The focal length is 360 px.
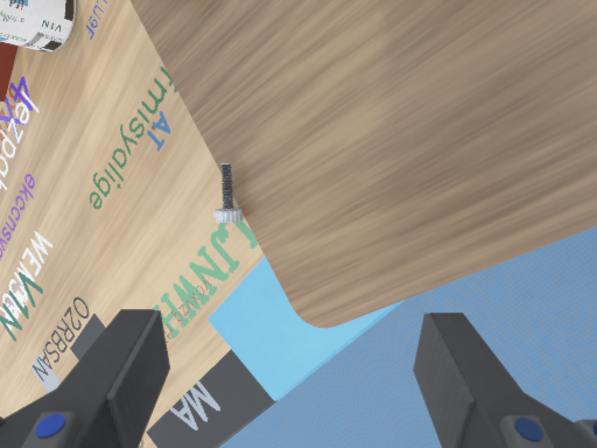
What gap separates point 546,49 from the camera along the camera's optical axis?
128 millimetres

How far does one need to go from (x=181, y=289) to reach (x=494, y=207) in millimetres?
173

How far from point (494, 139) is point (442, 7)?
54 mm

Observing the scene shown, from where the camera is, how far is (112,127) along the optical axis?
21.9cm

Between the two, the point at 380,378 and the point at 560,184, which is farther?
the point at 380,378

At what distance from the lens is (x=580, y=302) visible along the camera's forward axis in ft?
2.477

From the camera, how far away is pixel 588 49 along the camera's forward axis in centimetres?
12.3

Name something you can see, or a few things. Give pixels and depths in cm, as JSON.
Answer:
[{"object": "bolt", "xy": [229, 208], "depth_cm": 18.4}]

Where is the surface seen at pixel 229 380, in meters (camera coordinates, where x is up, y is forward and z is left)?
(-0.093, 0.215, 0.041)

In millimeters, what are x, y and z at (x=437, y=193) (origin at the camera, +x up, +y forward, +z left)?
(13, 150, -58)

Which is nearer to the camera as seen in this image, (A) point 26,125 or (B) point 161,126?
(B) point 161,126

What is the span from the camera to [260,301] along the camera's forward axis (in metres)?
0.196

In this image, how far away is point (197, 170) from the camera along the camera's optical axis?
0.199m

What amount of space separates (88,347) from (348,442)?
3.252ft

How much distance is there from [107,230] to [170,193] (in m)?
0.061

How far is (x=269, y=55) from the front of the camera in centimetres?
17.0

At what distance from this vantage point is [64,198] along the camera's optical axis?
24.8 centimetres

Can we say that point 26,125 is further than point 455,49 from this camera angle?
Yes
